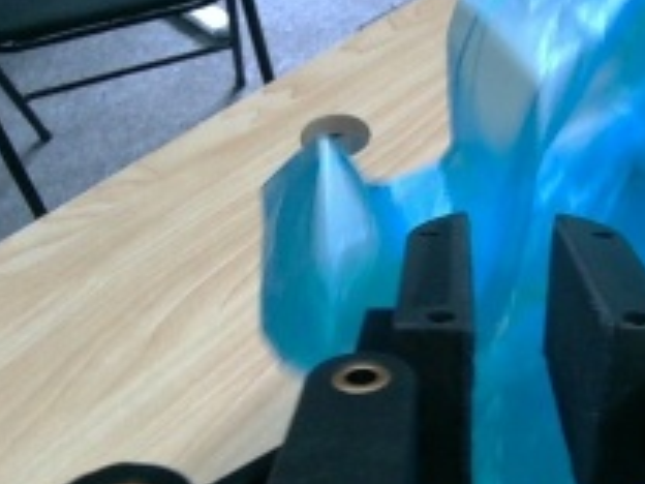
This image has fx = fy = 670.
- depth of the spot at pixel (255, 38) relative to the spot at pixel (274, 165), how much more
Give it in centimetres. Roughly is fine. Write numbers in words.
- Sixty-six centimetres.
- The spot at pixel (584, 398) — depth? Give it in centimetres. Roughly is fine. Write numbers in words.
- Eight centimetres.
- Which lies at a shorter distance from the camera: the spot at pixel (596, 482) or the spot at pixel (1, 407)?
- The spot at pixel (596, 482).
